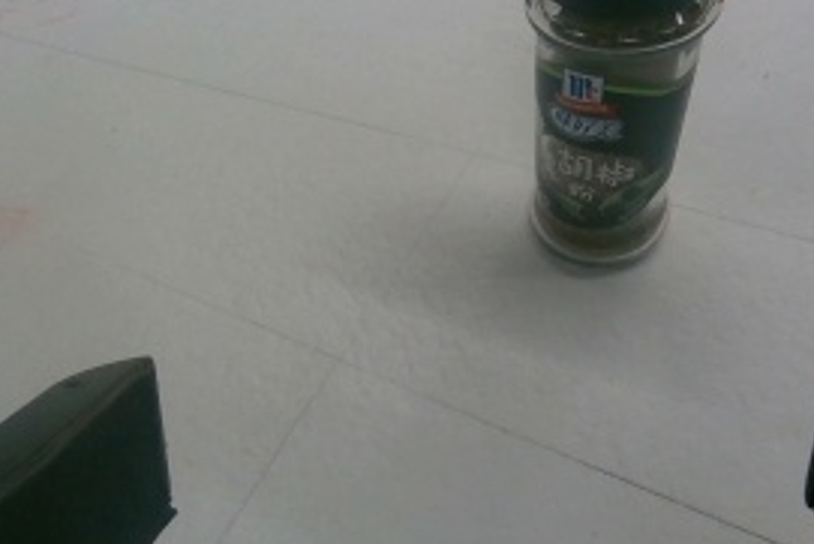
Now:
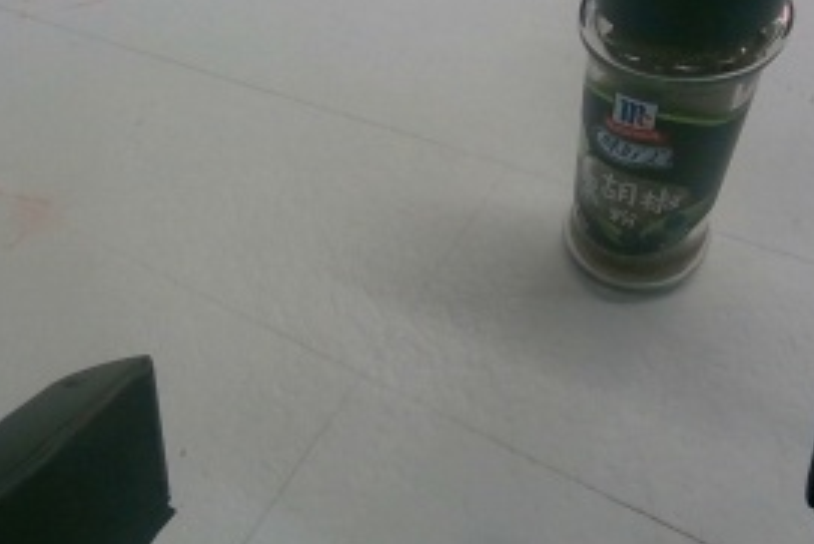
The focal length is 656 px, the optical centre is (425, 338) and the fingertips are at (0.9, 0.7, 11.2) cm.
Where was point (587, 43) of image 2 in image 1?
[534, 23]
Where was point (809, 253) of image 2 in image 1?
[766, 221]
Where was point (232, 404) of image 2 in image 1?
[213, 395]
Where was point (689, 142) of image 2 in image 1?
[637, 113]
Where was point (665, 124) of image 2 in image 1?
[612, 96]
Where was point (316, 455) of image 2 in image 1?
[296, 438]
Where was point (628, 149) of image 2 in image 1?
[580, 123]
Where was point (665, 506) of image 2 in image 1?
[635, 467]
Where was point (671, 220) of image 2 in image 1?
[627, 192]
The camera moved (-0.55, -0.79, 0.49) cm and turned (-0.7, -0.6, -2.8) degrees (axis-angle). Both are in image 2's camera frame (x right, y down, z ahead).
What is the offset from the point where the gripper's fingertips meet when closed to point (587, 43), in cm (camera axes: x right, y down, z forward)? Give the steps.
Match in image 1: (534, 23)
Lens distortion: small
With the camera's turn undone = (534, 23) rotated by (0.7, 0.6, 2.8) degrees = (557, 18)
Disparity in x = 557 - 587 = -30 px
Pixels from centre = 557 - 425 = 132 px
Depth = (focal length × move right - pixels from centre × move ahead) / disparity = (656 × (-0.55) - 132 × 0.49) / (-30) = (-360.8 - 64.68) / (-30) = -425.48 / (-30) = 14.2 cm
Right of the camera = (x - centre x) × depth / focal length = (587 - 425) × 14.2 / 656 = 3.5 cm
Down from the camera = (y - centre y) × depth / focal length = (43 - 338) × 14.2 / 656 = -6.4 cm
Offset = (right, down, depth) - fingertips = (3.5, -6.4, 14.2) - (0.9, 0.7, 11.2) = (2.6, -7.1, 3.0) cm
Between the fingers? no
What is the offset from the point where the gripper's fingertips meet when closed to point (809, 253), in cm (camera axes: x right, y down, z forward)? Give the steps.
Match in image 1: (766, 221)
Lens distortion: small
With the camera's turn undone = (766, 221) rotated by (0.7, 0.6, 2.8) degrees = (781, 229)
Disparity in x = 781 - 809 = -28 px
Pixels from centre = 781 - 425 = 356 px
Depth = (focal length × move right - pixels from centre × move ahead) / disparity = (656 × (-0.55) - 356 × 0.49) / (-28) = (-360.8 - 174.44) / (-28) = -535.24 / (-28) = 19.1 cm
Right of the camera = (x - centre x) × depth / focal length = (809 - 425) × 19.1 / 656 = 11.2 cm
Down from the camera = (y - centre y) × depth / focal length = (253 - 338) × 19.1 / 656 = -2.5 cm
Offset = (right, down, depth) - fingertips = (11.2, -2.5, 19.1) - (0.9, 0.7, 11.2) = (10.3, -3.2, 7.9) cm
Between the fingers? no
